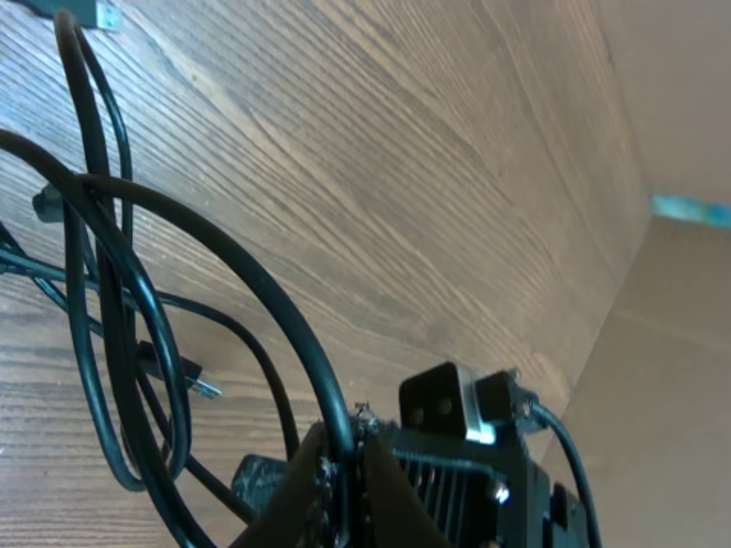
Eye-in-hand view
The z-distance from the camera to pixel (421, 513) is 61 millimeters.
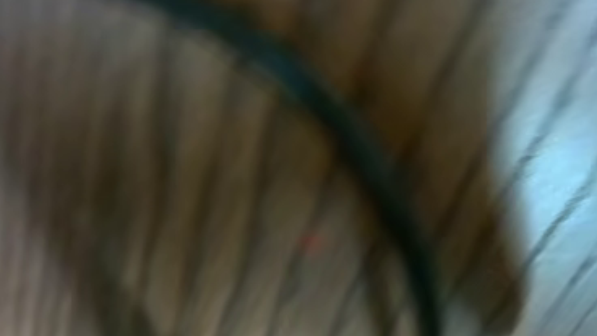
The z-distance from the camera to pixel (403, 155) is 83 millimeters.
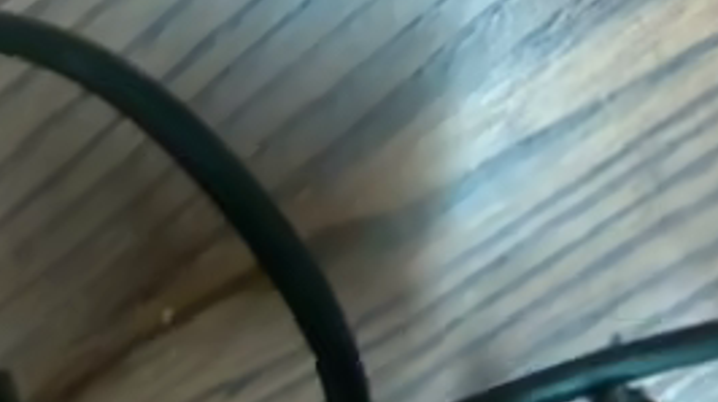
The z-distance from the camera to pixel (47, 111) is 140 millimeters.
